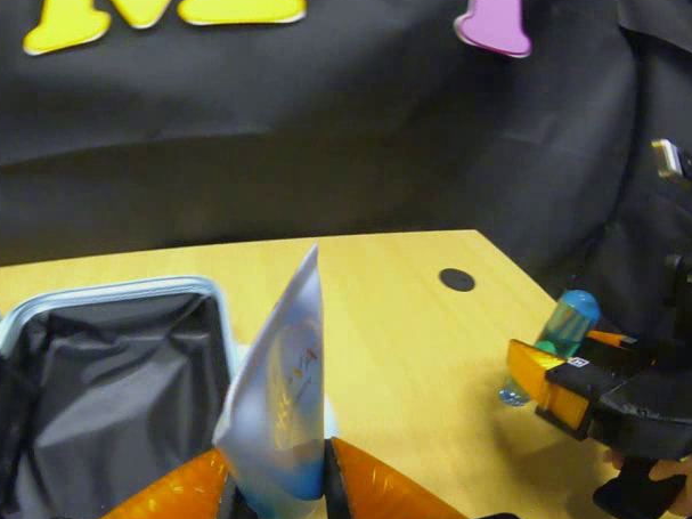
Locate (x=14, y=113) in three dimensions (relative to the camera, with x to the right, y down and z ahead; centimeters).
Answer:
(-39.4, -22.6, 27.5)

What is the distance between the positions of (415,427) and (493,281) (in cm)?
28.6

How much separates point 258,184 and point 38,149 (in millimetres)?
301

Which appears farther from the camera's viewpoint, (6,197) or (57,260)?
(57,260)

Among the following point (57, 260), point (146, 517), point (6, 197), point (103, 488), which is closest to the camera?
point (146, 517)

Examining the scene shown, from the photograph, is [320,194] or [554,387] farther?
[320,194]

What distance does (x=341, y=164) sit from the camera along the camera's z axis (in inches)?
18.69

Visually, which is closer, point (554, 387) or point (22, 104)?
point (554, 387)

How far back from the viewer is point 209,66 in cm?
34.5

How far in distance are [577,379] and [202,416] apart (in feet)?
0.875

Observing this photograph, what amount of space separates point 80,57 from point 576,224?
2.863ft

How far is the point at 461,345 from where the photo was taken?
0.367m

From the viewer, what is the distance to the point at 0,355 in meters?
0.190

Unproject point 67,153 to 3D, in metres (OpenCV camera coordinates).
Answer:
(-0.332, -0.161, 0.336)

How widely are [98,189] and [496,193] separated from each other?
610 millimetres

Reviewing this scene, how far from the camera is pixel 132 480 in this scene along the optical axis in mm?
181

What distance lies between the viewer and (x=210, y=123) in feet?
1.261

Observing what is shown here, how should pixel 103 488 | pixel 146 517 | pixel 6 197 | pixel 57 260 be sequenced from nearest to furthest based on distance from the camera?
pixel 146 517 → pixel 103 488 → pixel 6 197 → pixel 57 260

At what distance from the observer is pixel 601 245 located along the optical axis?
25.42 inches

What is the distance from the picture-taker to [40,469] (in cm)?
16.0

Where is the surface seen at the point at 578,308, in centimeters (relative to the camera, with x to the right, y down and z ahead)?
(14.8, 3.0, 19.5)

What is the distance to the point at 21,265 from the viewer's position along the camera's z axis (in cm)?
38.5

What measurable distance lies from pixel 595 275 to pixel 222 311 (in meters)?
0.759
